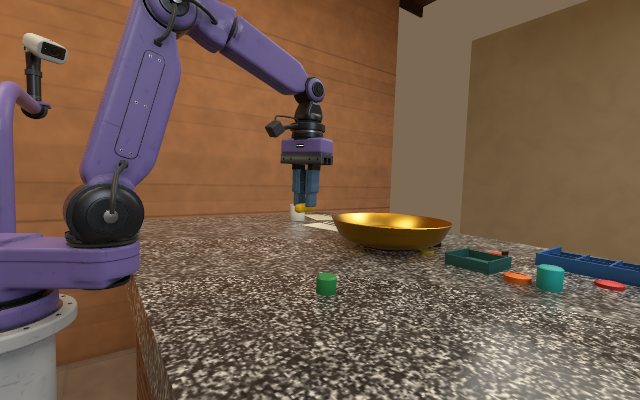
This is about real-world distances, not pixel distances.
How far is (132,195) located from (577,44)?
5050mm

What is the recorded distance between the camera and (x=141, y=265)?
0.76 meters

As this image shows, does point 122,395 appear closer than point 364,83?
Yes

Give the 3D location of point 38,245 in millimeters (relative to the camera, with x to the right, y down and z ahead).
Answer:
(-344, 56, 383)

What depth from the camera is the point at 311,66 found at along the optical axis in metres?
2.75

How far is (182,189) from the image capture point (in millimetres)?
2209

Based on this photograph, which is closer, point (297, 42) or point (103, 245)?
point (103, 245)

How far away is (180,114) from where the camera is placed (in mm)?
2166

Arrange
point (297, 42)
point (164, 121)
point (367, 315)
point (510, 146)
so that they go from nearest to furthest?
1. point (164, 121)
2. point (367, 315)
3. point (297, 42)
4. point (510, 146)

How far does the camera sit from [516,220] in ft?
14.11

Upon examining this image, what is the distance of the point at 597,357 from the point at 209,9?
71.9 centimetres

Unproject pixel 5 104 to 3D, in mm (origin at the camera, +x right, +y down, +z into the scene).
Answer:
(-560, -170, 558)

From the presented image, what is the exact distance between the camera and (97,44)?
6.146ft

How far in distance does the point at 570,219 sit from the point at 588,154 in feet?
2.59

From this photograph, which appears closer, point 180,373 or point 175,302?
point 180,373

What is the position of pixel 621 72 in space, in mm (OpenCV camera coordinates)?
(3300, -1395, 3424)

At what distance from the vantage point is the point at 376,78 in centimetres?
321.0

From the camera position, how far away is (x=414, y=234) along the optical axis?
2.923 feet

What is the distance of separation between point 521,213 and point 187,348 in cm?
482.2

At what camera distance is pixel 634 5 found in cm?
333.5

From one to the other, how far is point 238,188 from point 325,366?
219.0 centimetres

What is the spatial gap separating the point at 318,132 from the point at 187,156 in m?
1.87

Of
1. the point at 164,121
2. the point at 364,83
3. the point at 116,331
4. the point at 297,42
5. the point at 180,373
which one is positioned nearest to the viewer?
the point at 180,373
